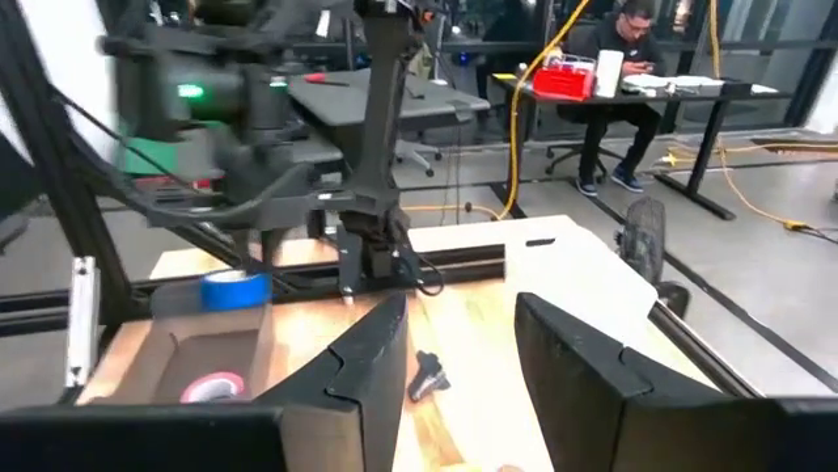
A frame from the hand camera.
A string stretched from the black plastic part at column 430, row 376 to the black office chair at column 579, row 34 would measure 268 cm.
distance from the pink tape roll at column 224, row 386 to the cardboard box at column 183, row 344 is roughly 12 cm
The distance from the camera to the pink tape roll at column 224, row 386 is 45 cm.
